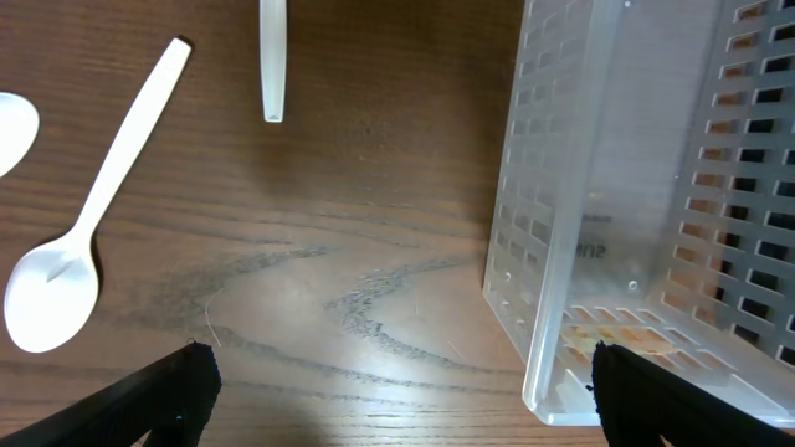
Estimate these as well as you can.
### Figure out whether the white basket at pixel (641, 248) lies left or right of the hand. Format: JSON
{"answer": "right"}

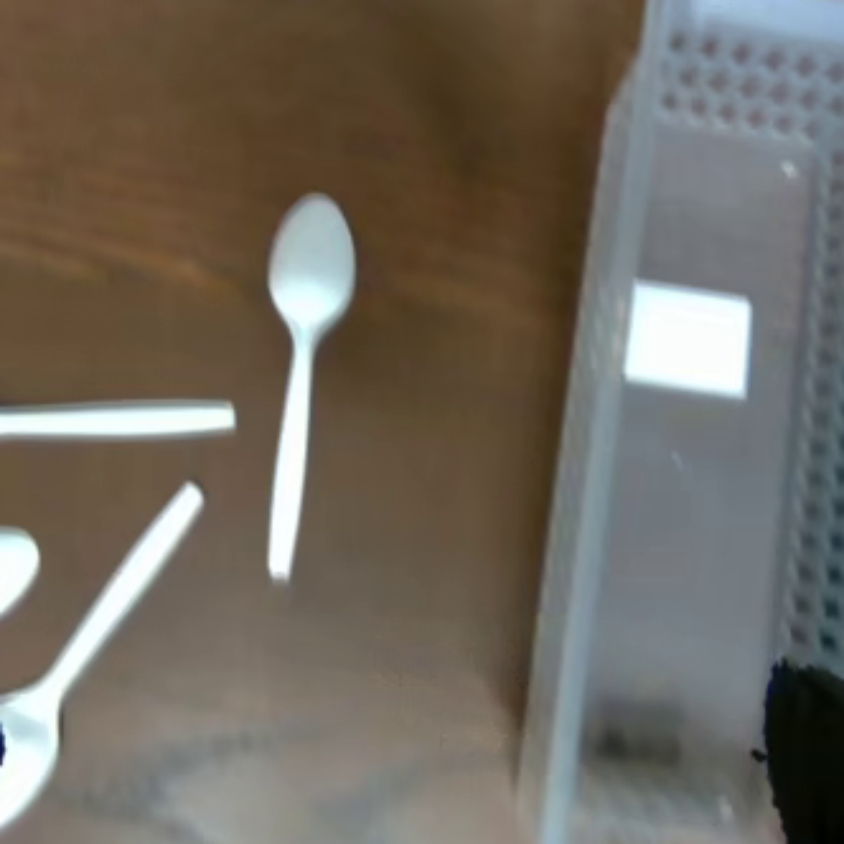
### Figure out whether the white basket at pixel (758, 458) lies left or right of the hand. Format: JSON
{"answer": "right"}

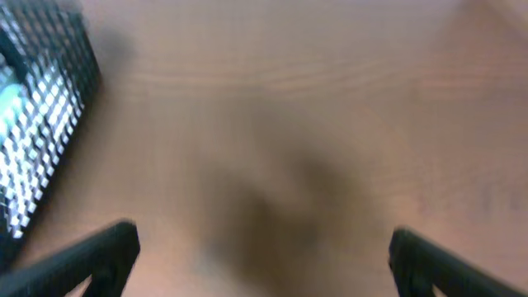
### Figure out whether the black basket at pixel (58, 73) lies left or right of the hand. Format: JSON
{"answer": "left"}

